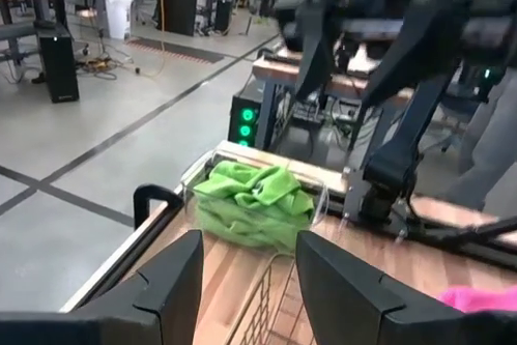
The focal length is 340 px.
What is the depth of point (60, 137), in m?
2.556
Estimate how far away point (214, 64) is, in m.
4.410
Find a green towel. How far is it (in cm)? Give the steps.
Location: (254, 207)
Opposite edges: (196, 195), (313, 214)
Apparent span = sqrt((313 - 196)^2 + (214 - 195)^2) = 119 px
Physical span: about 20.4 cm
Distance from the camera = focal length * physical span / apparent span = 340 * 20.4 / 119 = 58.3 cm
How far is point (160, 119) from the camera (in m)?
2.962
